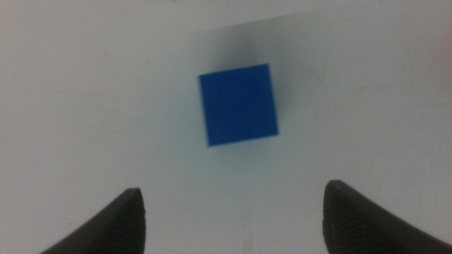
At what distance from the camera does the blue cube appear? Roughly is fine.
20cm
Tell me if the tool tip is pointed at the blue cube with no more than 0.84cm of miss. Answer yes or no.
no
